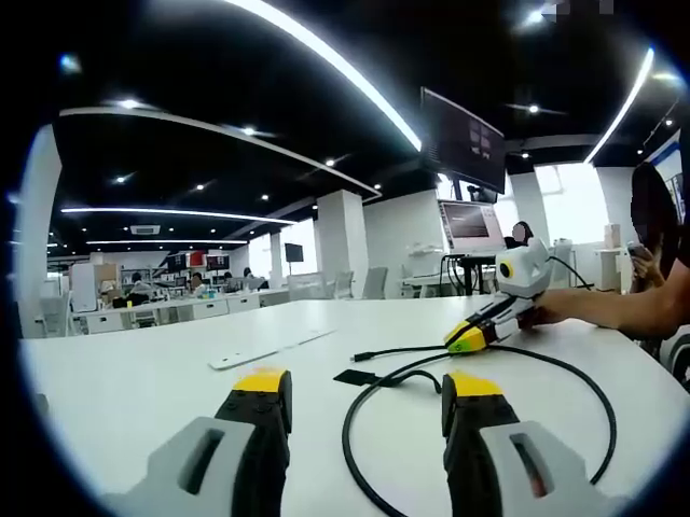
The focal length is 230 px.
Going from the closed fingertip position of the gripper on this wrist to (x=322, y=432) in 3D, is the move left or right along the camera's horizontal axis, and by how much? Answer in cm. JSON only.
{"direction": "left", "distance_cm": 3.0}

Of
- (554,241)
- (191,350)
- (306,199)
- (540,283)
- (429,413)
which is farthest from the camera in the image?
(306,199)

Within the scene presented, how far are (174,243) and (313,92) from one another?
5.89 meters

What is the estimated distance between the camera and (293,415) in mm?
177

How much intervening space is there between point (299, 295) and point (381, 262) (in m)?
3.28

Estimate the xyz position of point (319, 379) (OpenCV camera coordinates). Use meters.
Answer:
(-0.054, 0.144, 0.259)

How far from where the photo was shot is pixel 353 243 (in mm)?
4680

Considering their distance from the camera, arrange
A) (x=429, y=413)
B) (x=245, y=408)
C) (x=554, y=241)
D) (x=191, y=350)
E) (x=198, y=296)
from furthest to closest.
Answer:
(x=554, y=241) → (x=198, y=296) → (x=191, y=350) → (x=429, y=413) → (x=245, y=408)

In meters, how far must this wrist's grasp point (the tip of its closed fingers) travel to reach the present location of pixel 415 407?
0.11

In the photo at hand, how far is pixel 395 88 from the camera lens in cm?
204.4

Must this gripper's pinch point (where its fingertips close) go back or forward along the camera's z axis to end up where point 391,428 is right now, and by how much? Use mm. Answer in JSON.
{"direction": "forward", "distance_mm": 28}

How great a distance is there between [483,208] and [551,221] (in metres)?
4.04

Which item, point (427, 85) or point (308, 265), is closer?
point (427, 85)

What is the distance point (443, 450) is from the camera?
0.368 ft

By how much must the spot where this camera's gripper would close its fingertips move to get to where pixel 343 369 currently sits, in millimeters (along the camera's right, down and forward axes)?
(-23, 91, 162)

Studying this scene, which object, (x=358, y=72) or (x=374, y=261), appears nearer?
(x=358, y=72)

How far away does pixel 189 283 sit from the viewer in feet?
11.41

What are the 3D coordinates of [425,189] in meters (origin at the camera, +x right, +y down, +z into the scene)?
(1.479, -1.797, 5.019)

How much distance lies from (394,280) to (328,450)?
5.16 meters

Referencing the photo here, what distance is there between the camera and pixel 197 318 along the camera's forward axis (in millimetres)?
1671

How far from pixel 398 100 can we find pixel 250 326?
2867 millimetres

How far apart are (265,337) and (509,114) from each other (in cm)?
383.1

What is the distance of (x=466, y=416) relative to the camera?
64mm

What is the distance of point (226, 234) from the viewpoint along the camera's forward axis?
586.0 centimetres

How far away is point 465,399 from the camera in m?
0.07

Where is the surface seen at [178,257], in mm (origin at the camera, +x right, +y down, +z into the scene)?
(-3665, -150, 3452)

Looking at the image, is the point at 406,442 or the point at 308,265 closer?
the point at 406,442
